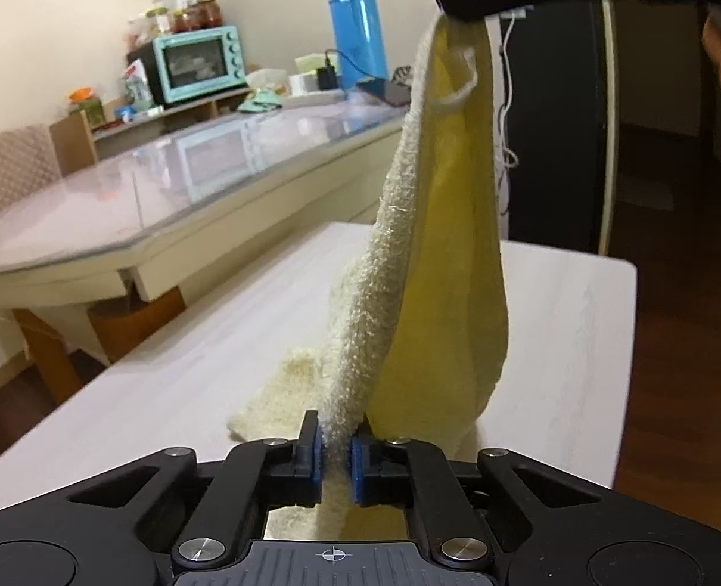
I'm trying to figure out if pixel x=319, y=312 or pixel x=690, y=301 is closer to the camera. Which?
Pixel x=319, y=312
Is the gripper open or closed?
Closed on the cloth
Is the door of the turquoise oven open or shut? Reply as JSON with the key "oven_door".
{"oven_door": "shut"}
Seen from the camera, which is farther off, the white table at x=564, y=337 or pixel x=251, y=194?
Pixel x=251, y=194
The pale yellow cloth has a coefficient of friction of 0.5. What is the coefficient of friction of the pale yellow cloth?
The pale yellow cloth's coefficient of friction is 0.5.
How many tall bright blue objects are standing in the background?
One
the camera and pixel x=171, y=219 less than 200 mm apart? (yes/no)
No
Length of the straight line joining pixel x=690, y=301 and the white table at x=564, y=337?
About 1558 mm
